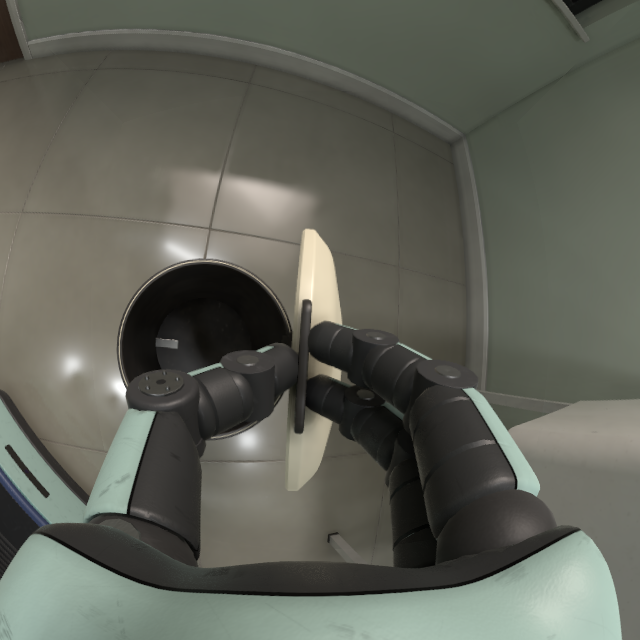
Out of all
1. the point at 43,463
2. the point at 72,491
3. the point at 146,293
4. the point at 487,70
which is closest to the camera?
the point at 146,293

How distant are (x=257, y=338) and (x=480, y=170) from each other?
114.2 cm

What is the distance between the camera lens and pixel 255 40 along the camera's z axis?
67.7 cm

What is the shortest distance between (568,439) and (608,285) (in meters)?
0.65

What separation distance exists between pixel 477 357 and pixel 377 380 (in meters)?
1.06

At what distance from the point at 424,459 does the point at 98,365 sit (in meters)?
0.76

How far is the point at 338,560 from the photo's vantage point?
76.6cm

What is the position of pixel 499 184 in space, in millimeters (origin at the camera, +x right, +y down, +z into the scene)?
(716, -541, 925)

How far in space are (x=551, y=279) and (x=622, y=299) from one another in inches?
10.37

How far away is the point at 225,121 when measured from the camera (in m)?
0.73

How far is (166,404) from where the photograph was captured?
0.260ft

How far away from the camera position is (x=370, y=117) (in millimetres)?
967

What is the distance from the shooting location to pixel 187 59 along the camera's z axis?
68.2 cm

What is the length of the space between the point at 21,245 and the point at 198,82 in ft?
2.49

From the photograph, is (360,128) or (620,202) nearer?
(620,202)

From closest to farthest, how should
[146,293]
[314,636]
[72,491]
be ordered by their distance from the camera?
[314,636] → [146,293] → [72,491]

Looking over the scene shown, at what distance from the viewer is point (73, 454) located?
0.51m

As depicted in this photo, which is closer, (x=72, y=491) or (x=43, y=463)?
(x=43, y=463)

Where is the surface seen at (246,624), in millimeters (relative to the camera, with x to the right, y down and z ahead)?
(-7, 28, 15)

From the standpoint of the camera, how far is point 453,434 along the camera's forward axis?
61 millimetres

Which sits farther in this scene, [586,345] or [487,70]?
[487,70]

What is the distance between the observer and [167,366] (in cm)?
61.5

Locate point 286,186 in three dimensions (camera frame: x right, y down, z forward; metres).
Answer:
(-0.099, -0.396, 0.800)
